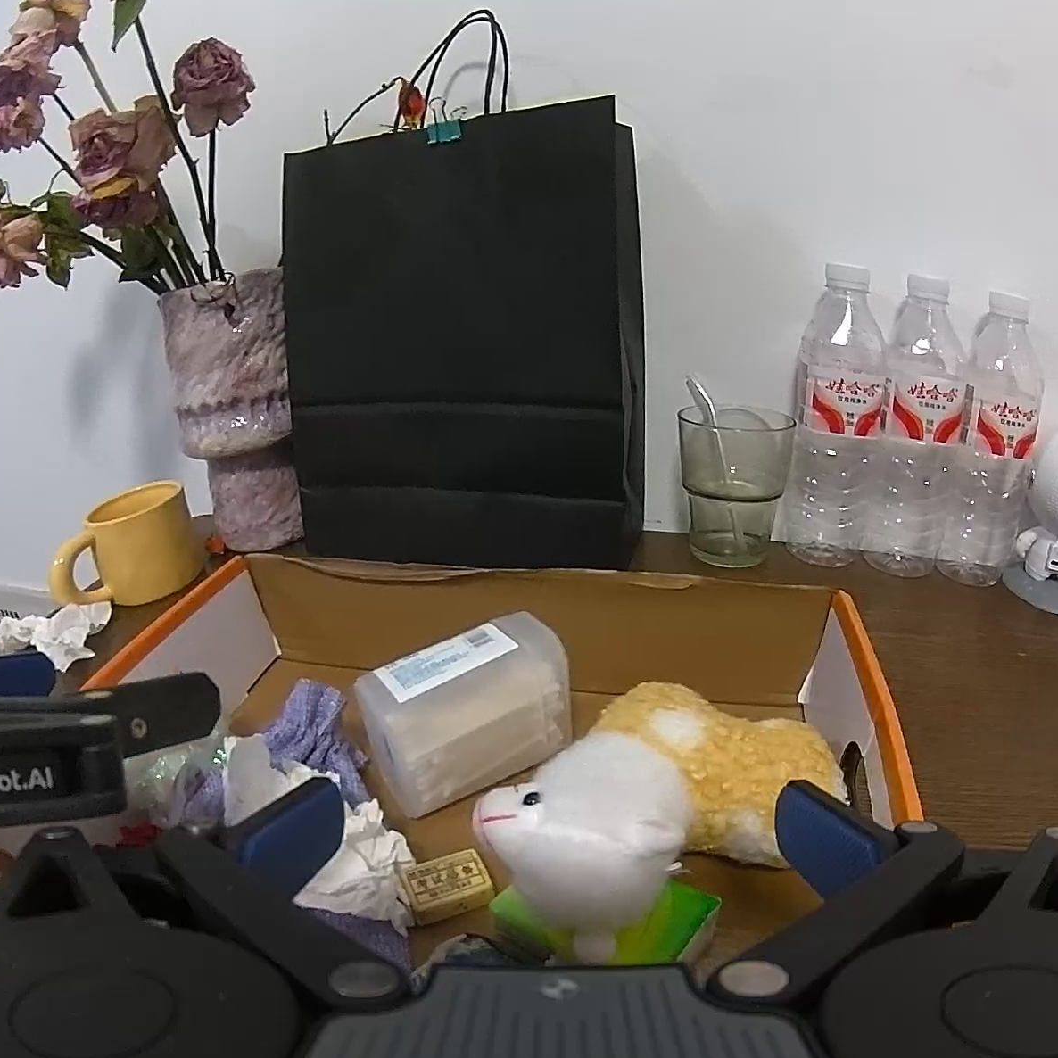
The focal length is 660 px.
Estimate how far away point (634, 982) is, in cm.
5.6
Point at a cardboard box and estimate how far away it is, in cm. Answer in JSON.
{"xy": [765, 650], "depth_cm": 31.8}
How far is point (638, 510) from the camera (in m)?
0.49
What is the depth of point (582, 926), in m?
0.19
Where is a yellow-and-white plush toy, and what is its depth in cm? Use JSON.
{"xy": [736, 763], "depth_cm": 22.3}
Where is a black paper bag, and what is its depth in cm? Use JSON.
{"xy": [468, 292], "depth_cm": 38.2}
